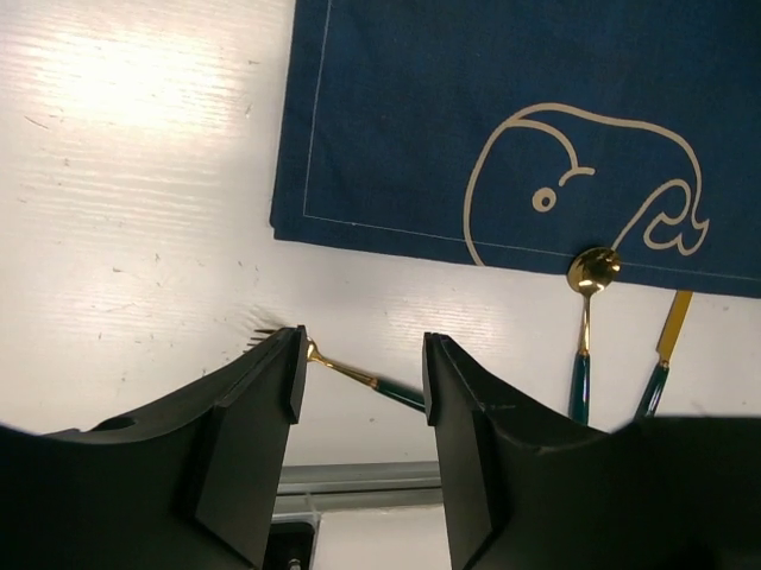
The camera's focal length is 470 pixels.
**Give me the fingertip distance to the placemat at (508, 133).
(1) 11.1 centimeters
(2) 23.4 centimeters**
(2) 23.4 centimeters

